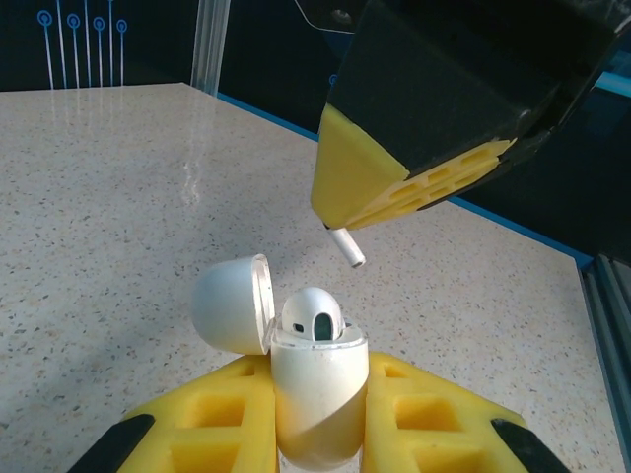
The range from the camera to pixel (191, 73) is 722 millimeters.
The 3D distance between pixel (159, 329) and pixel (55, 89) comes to 465 millimeters.
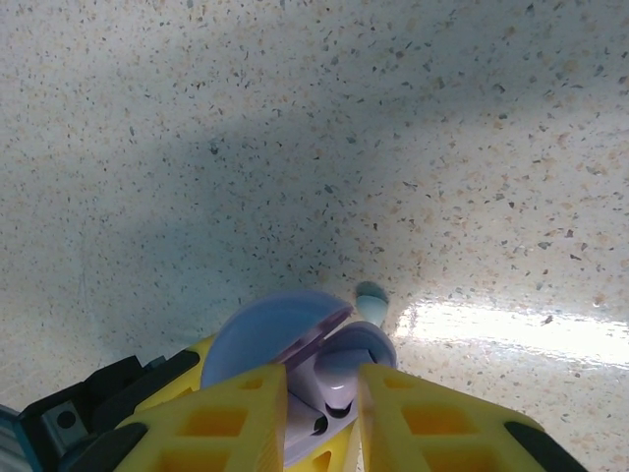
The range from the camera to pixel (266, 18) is 178 millimeters.
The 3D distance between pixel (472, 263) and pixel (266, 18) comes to 147 millimeters.
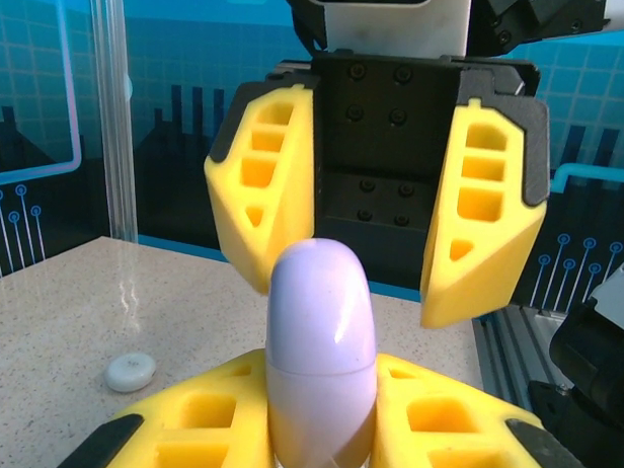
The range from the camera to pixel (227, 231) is 108 millimeters.
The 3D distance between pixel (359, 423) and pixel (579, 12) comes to 229 millimeters.
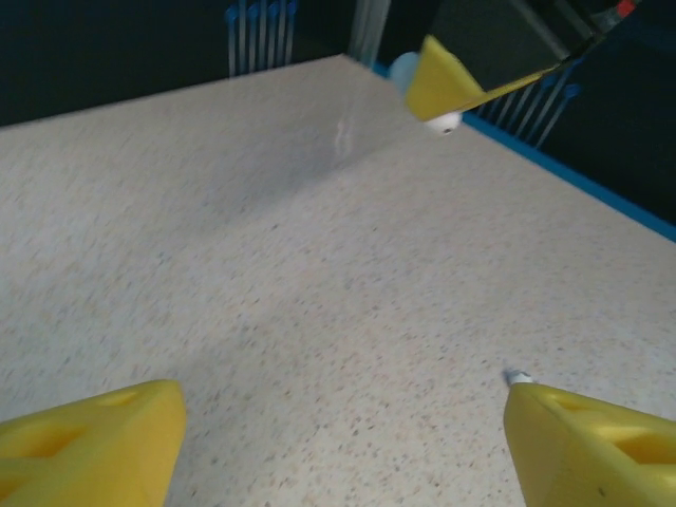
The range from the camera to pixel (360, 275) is 382 millimeters.
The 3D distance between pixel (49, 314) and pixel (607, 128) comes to 682 millimeters.
